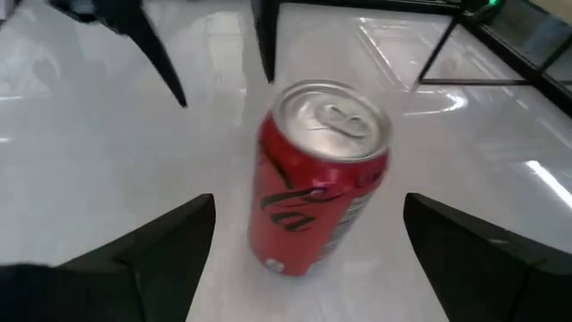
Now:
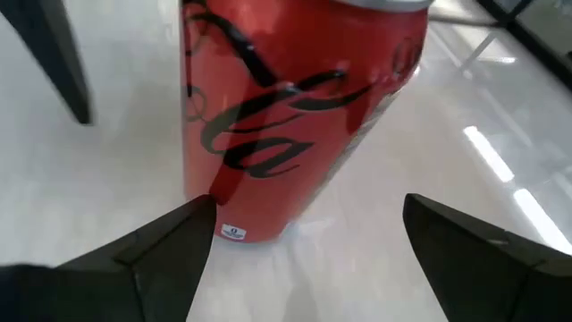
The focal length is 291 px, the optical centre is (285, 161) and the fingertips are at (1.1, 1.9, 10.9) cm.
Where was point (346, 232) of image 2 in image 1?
[364, 274]
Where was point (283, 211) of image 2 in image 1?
[306, 254]
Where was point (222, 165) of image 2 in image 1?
[269, 220]
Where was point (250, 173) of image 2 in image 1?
[284, 228]
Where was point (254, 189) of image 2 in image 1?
[287, 238]
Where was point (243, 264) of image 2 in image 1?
[283, 291]
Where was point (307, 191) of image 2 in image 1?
[320, 244]
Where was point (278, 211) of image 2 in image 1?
[303, 254]
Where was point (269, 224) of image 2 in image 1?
[298, 262]
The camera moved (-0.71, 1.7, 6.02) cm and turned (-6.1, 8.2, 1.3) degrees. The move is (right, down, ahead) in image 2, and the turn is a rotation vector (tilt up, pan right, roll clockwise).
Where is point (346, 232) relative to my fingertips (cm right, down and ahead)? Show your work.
Same point in image 1: (364, 274)
Lens distortion: small
Without the rotation = (364, 274) rotated by (6.1, -8.2, -1.3) degrees = (321, 236)
Shift in x = 321 - 346 = -25 px
Pixels from centre = 321 - 285 = 36 px
Depth = (focal length · move right - pixels from centre · move ahead) / shift = (291 · (-0.71) - 36 · 6.02) / (-25) = (-206.61 - 216.72) / (-25) = -423.33 / (-25) = 16.9 cm
Right of the camera = (x - centre x) · depth / focal length = (346 - 285) · 16.9 / 291 = 3.5 cm
Down from the camera = (y - centre y) · depth / focal length = (232 - 161) · 16.9 / 291 = 4.1 cm
From the fingertips = (right, down, depth) - fingertips = (3.5, 4.1, 16.9) - (1.1, 1.9, 10.9) = (2.4, 2.2, 6.0) cm
If I closed now, would that point be between the fingertips? no
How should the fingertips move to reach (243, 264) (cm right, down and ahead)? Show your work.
Same point in image 1: (283, 291)
Lens distortion: small
Without the rotation = (283, 291) rotated by (6.1, -8.2, -1.3) degrees = (244, 257)
Shift in y = 257 - 264 = -7 px, too small to triangulate
Estimated depth ≈ 14.3 cm
Right of the camera = (x - centre x) · depth / focal length = (243 - 285) · 14.3 / 291 = -2.1 cm
Down from the camera = (y - centre y) · depth / focal length = (264 - 161) · 14.3 / 291 = 5.1 cm
From the fingertips = (right, down, depth) - fingertips = (-2.1, 5.1, 14.3) - (1.1, 1.9, 10.9) = (-3.2, 3.2, 3.4) cm
If I closed now, would that point be between the fingertips? no
